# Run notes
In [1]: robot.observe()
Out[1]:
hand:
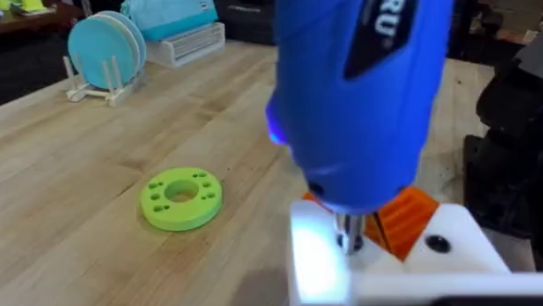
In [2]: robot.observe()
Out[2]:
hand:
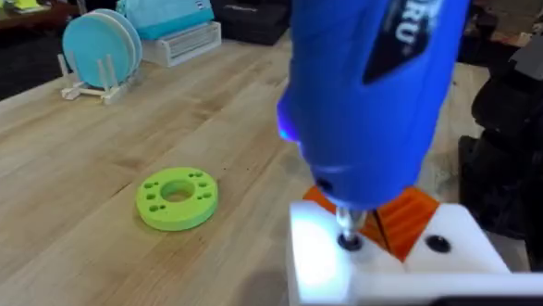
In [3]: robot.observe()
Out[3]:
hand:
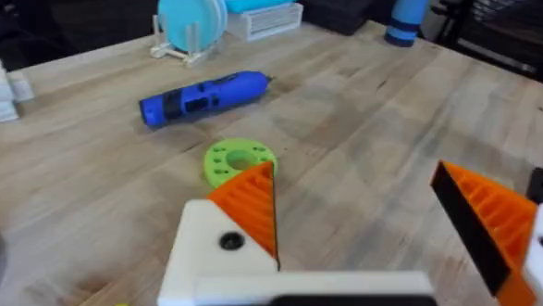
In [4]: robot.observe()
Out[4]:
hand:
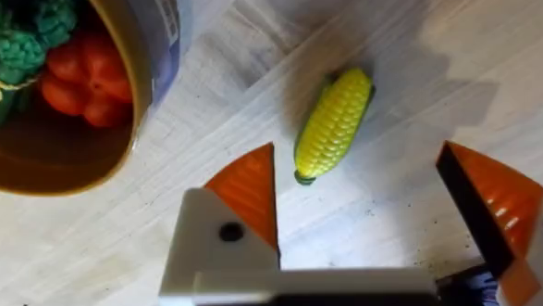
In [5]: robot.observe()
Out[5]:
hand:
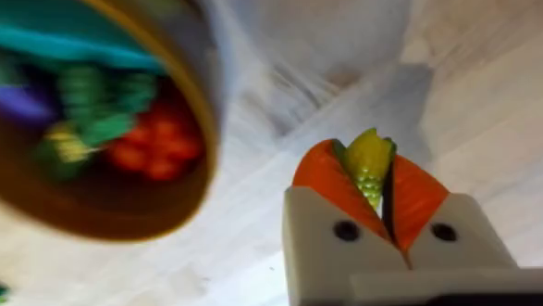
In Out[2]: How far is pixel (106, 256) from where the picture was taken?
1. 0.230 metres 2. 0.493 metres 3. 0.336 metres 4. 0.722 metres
3.
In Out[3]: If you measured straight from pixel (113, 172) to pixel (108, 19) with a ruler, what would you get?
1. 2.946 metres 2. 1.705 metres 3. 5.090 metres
1.
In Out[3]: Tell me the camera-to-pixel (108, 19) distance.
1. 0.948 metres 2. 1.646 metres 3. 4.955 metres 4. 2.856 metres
4.
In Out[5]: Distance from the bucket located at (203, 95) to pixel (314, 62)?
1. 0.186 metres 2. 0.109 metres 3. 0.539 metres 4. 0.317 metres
2.
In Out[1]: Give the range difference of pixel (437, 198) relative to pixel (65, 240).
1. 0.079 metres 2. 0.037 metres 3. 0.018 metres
1.
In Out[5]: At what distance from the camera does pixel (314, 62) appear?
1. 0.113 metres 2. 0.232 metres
2.
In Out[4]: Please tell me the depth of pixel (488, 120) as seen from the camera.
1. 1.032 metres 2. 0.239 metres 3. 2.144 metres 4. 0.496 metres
2.
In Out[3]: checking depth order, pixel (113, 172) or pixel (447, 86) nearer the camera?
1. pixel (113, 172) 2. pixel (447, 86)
1.
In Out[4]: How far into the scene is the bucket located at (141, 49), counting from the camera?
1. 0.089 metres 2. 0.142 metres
2.
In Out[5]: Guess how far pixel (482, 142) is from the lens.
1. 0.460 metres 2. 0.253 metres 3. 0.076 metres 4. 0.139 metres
2.
